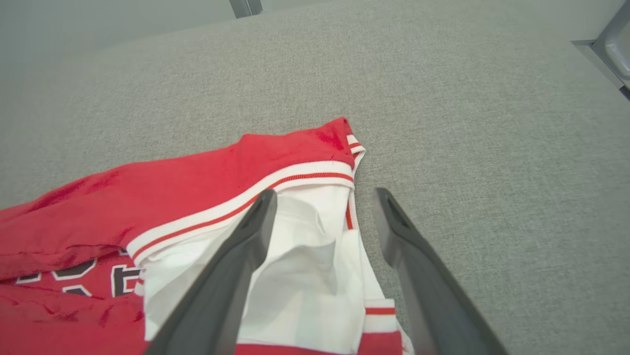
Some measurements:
farthest of pixel column 191, row 229 and pixel column 418, row 19 ... pixel column 418, row 19
farthest of pixel column 100, row 285 and pixel column 81, row 140 ... pixel column 81, row 140
farthest of pixel column 291, row 171 and pixel column 360, row 265 ... pixel column 291, row 171
distance from camera to the garment at column 148, row 197 ... 7.5 inches
